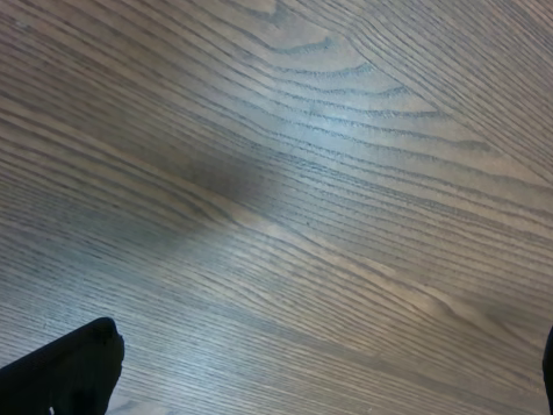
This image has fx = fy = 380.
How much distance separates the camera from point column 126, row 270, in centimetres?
25.3 cm
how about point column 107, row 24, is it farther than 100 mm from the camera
yes
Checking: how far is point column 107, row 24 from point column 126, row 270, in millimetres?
147 mm
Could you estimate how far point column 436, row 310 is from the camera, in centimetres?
30.4 cm
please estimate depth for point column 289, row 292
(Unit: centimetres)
27.7 cm
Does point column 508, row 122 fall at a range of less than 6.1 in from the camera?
no
